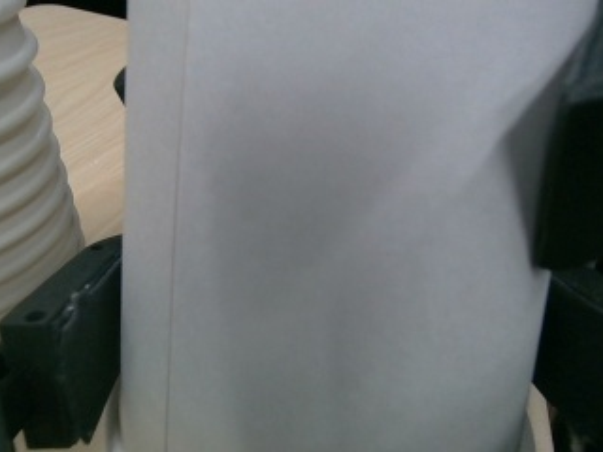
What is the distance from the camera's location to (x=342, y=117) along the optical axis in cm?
4.7

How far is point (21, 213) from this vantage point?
0.127 m

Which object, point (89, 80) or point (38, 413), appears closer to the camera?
point (38, 413)

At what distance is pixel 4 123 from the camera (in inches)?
4.34

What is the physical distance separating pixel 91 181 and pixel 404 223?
9.81 inches

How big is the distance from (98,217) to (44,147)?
101 mm

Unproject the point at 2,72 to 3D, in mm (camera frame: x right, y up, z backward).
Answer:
(-81, 42, -105)

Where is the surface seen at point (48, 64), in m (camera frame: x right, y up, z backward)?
(-0.248, 0.158, -0.381)

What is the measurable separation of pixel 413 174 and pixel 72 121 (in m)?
0.327

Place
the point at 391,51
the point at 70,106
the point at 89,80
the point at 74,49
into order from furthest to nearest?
the point at 74,49
the point at 89,80
the point at 70,106
the point at 391,51

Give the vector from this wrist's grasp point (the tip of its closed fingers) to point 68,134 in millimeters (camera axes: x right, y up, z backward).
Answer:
(-173, 75, -175)

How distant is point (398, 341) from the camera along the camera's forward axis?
0.054 m

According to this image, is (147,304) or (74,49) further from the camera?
(74,49)

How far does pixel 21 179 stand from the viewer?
12.3cm

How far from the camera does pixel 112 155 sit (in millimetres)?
276

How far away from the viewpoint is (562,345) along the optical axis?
67 mm

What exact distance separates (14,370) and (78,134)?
0.911ft

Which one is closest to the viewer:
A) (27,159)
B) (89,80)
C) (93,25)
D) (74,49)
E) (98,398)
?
(98,398)

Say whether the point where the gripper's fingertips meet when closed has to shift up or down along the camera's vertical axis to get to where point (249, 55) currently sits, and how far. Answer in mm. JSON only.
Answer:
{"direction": "up", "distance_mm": 27}

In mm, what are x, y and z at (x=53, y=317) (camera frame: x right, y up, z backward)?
(-37, -14, -58)

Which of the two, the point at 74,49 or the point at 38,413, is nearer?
the point at 38,413

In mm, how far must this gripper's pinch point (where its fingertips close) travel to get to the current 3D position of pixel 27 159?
93

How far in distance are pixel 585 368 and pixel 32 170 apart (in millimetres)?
150

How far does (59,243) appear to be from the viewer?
0.148 metres

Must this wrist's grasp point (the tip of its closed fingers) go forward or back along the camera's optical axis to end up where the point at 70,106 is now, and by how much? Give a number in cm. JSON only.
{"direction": "forward", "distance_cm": 20.9}

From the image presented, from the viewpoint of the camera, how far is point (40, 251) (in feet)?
0.454
